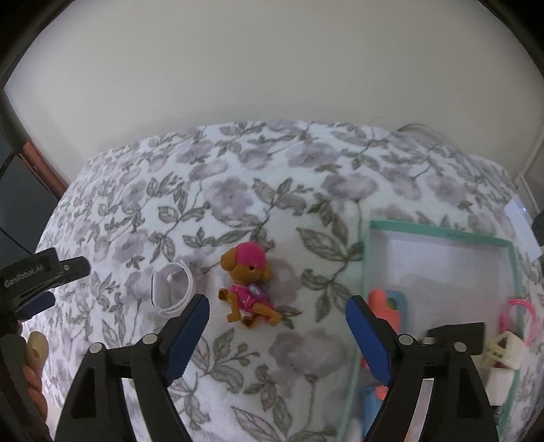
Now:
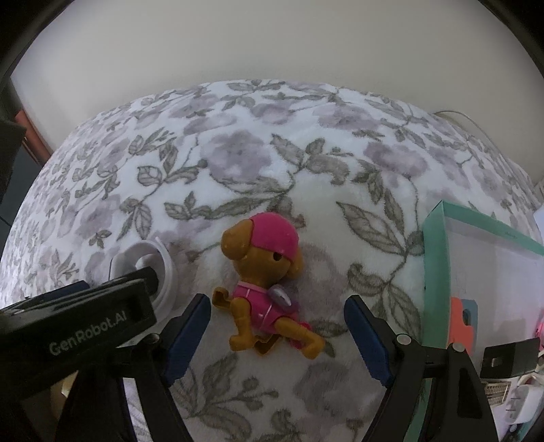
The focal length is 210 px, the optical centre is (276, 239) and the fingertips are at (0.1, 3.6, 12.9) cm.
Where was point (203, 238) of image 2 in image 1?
[211, 258]
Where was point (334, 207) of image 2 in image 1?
[295, 232]
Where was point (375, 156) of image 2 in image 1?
[330, 187]
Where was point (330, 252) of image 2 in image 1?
[291, 263]
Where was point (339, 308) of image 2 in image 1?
[296, 298]
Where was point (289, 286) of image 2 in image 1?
[264, 285]
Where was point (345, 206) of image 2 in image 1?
[302, 230]
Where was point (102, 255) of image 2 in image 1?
[138, 273]
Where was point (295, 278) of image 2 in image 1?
[267, 280]
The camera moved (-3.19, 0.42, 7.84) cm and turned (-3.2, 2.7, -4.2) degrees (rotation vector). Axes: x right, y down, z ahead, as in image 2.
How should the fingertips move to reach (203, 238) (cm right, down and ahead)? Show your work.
Match in image 1: (211, 258)
Lens distortion: small
With the camera's turn undone = (211, 258) rotated by (3.2, -2.7, 4.2) degrees = (199, 241)
Disparity in x = 199 - 203 = -4 px, too small to triangulate
Estimated depth ≈ 14.3 cm
Right of the camera ≈ -5.2 cm
Down from the camera ≈ -0.1 cm
Offset = (right, down, depth) - fingertips = (-5.2, -0.1, 14.3) - (0.1, 3.6, 12.9) = (-5.3, -3.7, 1.4) cm
Between the fingers? no
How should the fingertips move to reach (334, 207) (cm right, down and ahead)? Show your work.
Match in image 1: (295, 232)
Lens distortion: small
With the camera's turn undone = (295, 232) rotated by (3.2, -2.7, 4.2) degrees = (286, 221)
Disparity in x = 286 - 334 = -48 px
Pixels from centre = 286 - 276 = 10 px
Depth = (focal length · move right - pixels from centre · move ahead) / disparity = (210 · (-3.19) - 10 · 7.84) / (-48) = (-669.9 - 78.4) / (-48) = -748.3 / (-48) = 15.6 cm
Right of the camera ≈ 4.5 cm
Down from the camera ≈ -2.5 cm
Offset = (right, down, depth) - fingertips = (4.5, -2.5, 15.6) - (0.1, 3.6, 12.9) = (4.4, -6.1, 2.7) cm
Between the fingers? no
